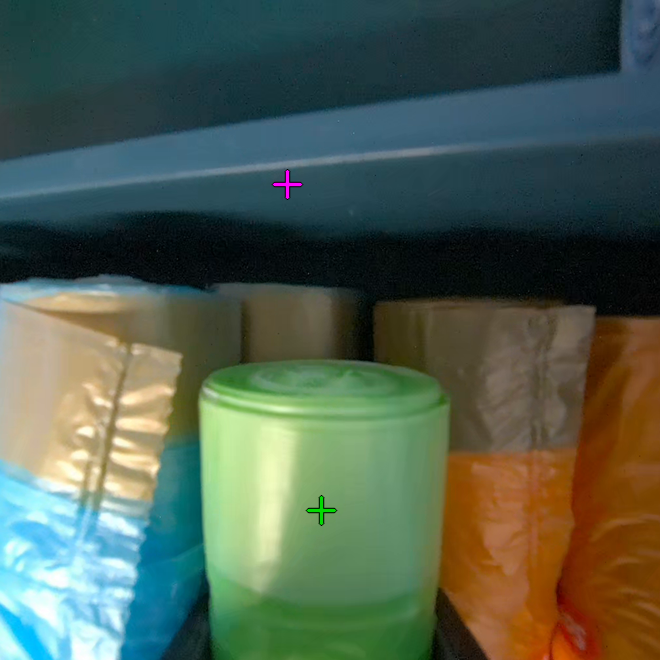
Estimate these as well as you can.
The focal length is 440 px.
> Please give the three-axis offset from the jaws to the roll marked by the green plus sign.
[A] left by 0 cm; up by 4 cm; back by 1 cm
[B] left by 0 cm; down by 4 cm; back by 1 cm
A
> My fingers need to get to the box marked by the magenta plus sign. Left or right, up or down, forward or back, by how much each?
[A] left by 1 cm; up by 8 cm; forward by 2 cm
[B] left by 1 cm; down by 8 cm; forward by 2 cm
A
